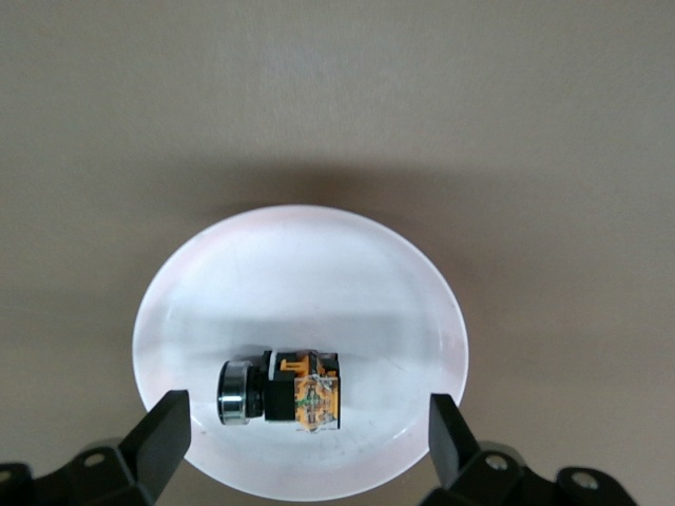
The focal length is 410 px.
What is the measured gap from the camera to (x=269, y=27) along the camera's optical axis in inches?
7.70

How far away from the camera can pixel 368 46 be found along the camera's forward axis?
0.651 feet

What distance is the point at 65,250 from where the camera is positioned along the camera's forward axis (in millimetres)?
225

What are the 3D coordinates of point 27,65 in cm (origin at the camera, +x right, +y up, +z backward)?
(-15.4, 9.3, -19.9)

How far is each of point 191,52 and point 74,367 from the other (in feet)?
0.643

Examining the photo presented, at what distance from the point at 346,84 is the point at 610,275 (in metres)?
0.183

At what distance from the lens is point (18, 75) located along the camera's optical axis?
0.657 feet

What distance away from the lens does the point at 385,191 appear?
8.59 inches

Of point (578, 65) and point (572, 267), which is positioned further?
point (572, 267)

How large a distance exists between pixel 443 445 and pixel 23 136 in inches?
9.60

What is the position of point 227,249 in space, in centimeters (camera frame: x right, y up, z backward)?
(-6.1, 0.3, -22.0)

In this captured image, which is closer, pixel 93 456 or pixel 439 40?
pixel 93 456

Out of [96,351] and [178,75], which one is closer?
[178,75]

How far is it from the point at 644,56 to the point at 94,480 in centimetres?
28.0

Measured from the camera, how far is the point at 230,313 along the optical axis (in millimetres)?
234

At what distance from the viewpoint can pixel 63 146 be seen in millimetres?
210

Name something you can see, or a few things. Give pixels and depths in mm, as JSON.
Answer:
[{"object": "switch", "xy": [285, 392], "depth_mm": 215}, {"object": "plate", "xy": [306, 275], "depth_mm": 228}]

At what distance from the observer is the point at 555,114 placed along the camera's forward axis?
208 mm
